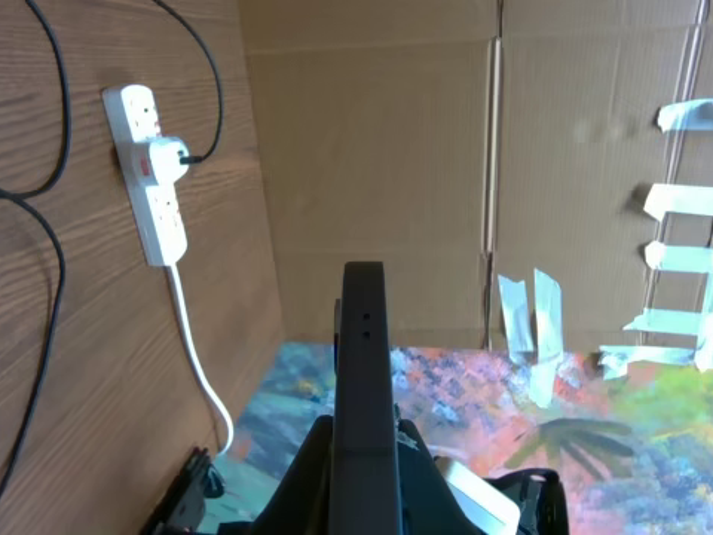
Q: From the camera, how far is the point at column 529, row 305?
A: Approximately 97 cm.
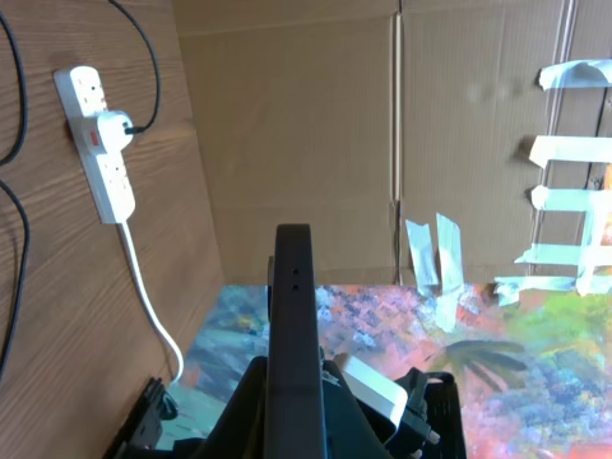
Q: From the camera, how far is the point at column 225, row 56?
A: Approximately 86 cm.
